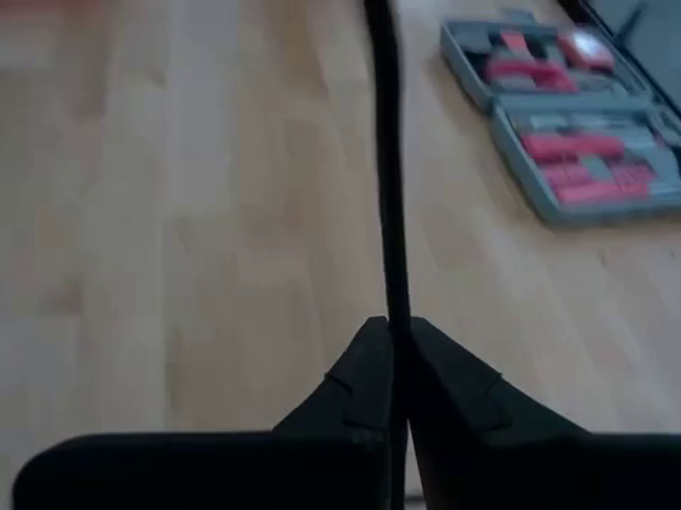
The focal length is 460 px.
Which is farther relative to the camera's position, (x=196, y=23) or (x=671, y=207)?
(x=196, y=23)

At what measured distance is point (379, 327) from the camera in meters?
0.097

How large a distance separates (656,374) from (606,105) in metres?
0.262

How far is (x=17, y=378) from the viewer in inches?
9.04

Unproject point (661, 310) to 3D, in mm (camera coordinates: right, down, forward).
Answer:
(236, 41, 328)

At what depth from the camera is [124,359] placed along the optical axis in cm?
24.4

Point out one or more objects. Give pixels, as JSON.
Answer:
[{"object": "thin black cable", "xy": [392, 184]}]

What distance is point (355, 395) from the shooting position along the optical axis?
2.62 inches

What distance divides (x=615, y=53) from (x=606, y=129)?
14.1 centimetres

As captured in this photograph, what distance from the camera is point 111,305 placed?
10.20 inches

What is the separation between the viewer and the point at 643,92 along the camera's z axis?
45.5 cm

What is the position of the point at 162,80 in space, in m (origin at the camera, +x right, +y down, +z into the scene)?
(-0.142, -0.140, 0.370)

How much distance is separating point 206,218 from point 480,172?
0.722 feet

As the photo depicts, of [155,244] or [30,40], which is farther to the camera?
[30,40]

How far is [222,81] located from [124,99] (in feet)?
0.253

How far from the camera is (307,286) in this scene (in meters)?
0.287

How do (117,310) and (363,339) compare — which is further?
(117,310)

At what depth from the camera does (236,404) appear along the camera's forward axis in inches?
9.48
